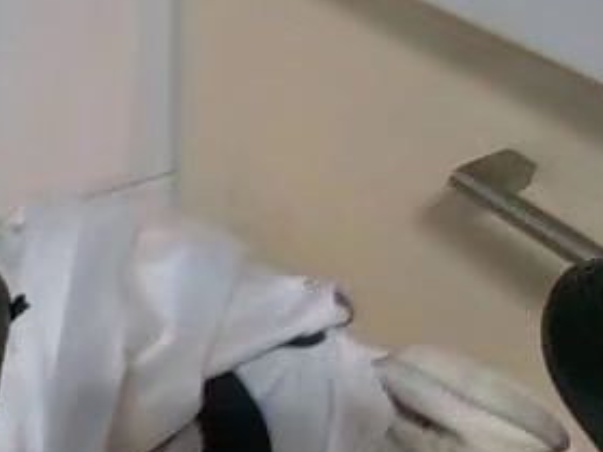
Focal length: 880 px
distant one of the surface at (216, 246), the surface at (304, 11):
The surface at (304, 11).
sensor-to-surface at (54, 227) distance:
337 mm.
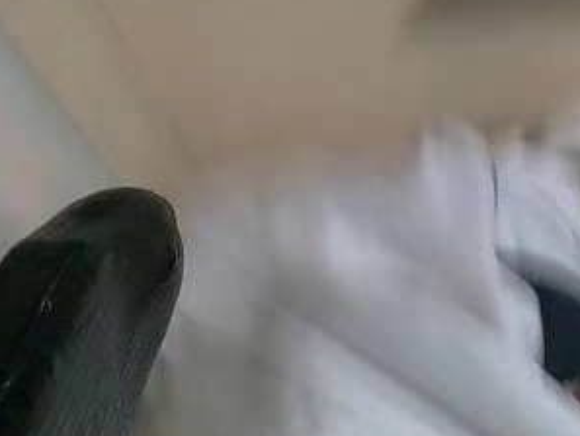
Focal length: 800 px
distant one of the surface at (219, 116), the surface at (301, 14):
The surface at (219, 116).
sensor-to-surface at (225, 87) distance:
421 mm.
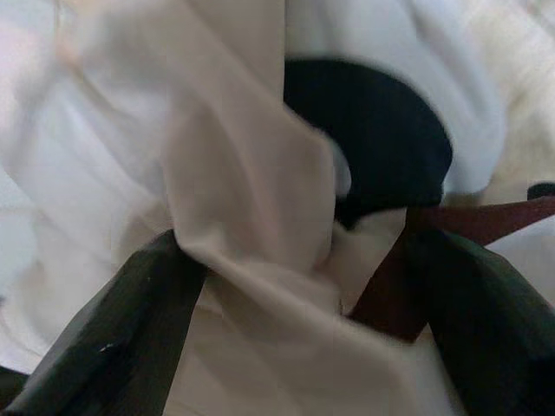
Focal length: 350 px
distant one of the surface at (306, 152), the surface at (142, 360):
The surface at (306, 152).
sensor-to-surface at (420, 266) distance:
91 mm.
